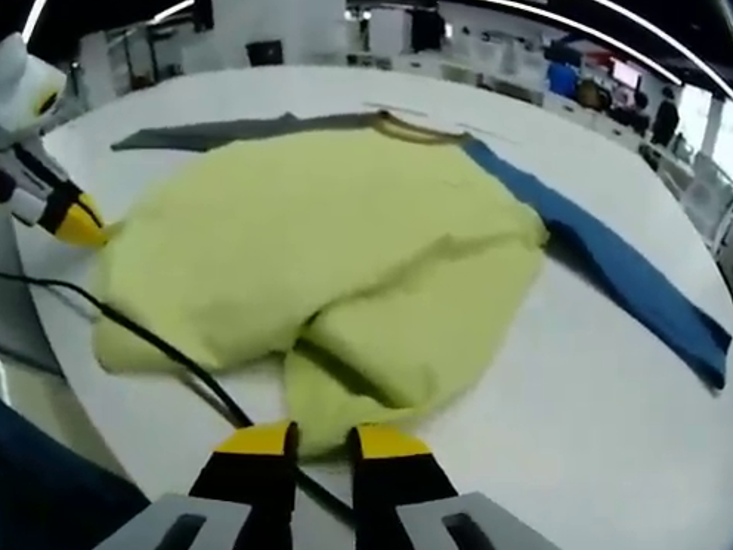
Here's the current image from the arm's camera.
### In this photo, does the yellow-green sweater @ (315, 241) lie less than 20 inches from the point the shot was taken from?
yes

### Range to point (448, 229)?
approx. 8.7 inches

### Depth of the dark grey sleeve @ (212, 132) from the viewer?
approx. 15.4 inches

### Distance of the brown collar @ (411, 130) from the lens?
approx. 15.3 inches

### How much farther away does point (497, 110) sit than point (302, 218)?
approx. 16.0 inches

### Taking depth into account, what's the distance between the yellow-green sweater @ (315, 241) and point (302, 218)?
approx. 1.2 inches

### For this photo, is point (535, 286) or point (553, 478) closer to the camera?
point (553, 478)

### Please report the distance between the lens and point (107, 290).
approx. 6.1 inches

